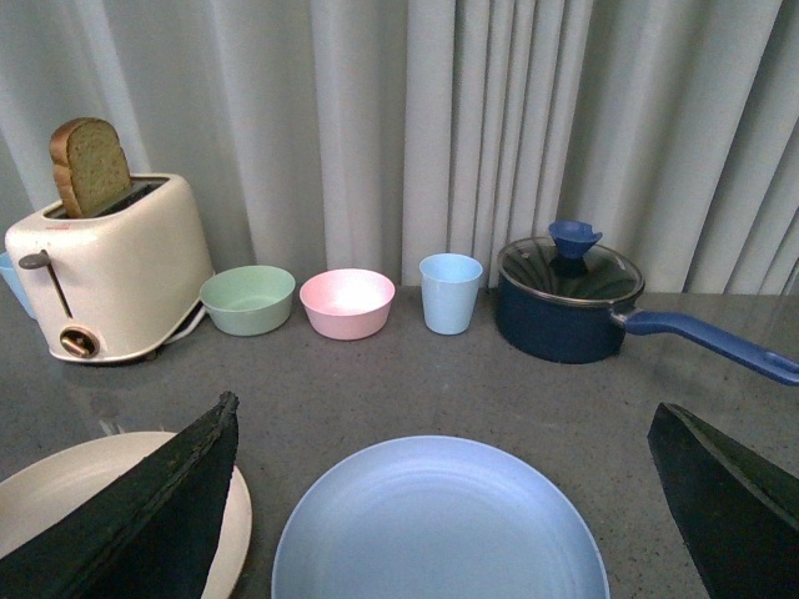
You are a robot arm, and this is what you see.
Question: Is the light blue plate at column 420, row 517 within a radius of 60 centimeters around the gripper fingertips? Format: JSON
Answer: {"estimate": true}

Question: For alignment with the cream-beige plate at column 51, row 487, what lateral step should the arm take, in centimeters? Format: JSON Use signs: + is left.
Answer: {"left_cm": 28.5}

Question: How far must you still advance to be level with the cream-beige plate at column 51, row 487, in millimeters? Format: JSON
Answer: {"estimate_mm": 189}

